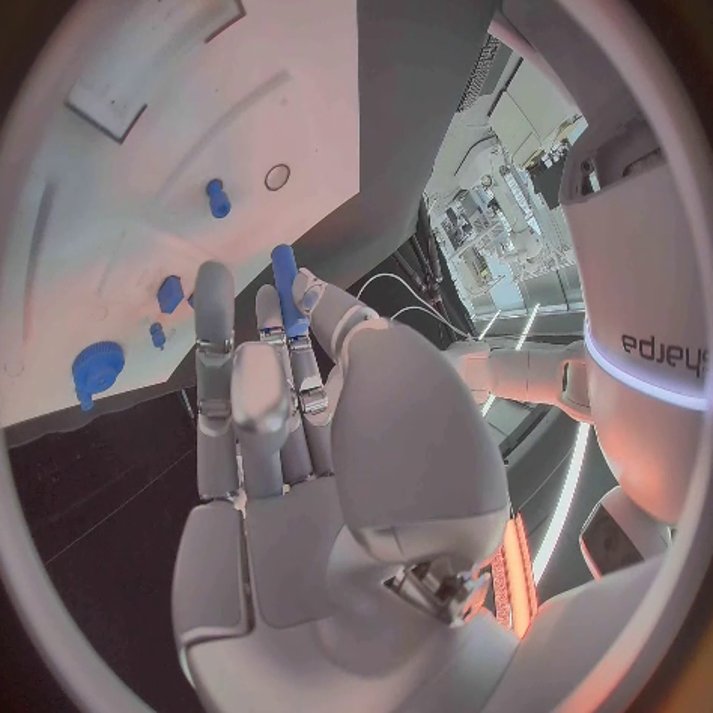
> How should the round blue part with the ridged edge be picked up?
It should be grasped gently by opposite sides of its ridged rim and lifted straight up.
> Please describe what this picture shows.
A grey robotic hand holds a blue cylindrical piece beside a pale work surface on which several other blue parts lie, with robotic equipment in view to the right.
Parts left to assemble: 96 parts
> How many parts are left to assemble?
There are 96 parts left to assemble.
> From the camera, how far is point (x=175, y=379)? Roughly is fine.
0.29 m
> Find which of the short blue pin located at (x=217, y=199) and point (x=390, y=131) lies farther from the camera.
point (x=390, y=131)
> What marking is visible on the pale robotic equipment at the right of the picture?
Dark lettering that appears to read "sharpa" is visible, shown upside down.
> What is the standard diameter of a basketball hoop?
18 inches (about 46 centimetres)
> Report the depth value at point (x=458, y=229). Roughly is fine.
2.90 m
